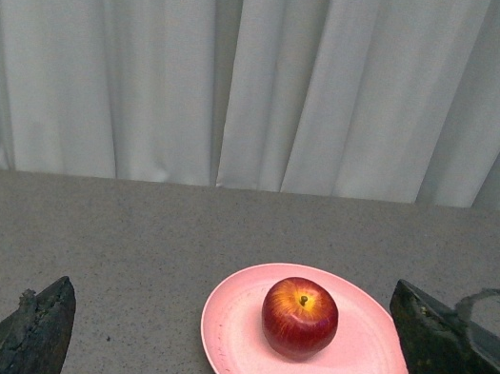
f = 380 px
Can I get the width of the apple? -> 80 millimetres or so.
